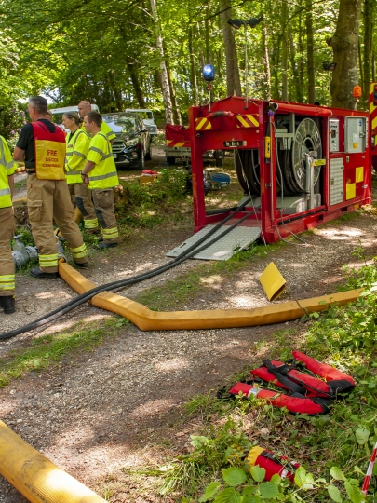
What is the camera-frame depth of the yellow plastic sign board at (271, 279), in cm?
537.9
